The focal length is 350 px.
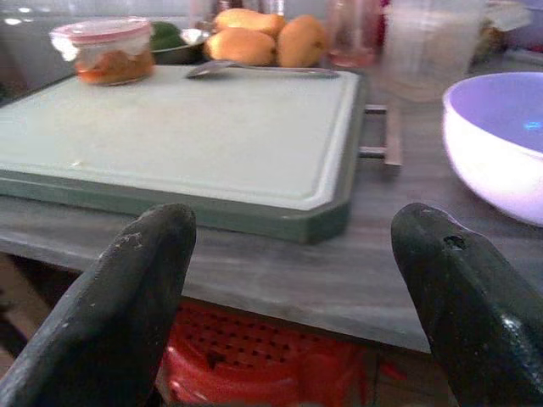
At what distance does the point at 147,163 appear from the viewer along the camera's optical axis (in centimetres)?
25.3

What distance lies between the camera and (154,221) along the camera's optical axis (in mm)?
81

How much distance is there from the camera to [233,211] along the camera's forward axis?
0.208 m

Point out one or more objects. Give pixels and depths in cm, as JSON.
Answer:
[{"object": "cutting board", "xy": [170, 136], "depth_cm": 28.8}]

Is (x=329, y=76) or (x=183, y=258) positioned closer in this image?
(x=183, y=258)

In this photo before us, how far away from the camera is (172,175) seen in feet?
0.781

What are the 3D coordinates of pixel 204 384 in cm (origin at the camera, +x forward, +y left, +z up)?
(43.1, 8.9, -22.5)

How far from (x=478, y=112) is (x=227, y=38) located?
0.338 metres

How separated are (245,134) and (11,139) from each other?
20.7 centimetres

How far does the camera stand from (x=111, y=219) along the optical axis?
23.5 cm

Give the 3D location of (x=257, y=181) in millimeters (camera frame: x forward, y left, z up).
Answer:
(226, 11, 15)

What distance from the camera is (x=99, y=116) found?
1.106 ft

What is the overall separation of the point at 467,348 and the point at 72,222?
245 millimetres

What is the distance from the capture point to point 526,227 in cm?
20.7

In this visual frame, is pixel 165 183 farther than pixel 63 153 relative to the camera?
No

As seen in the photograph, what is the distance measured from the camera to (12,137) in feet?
0.993

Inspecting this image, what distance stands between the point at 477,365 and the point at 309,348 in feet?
1.326

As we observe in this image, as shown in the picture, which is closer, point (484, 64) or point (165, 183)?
point (165, 183)
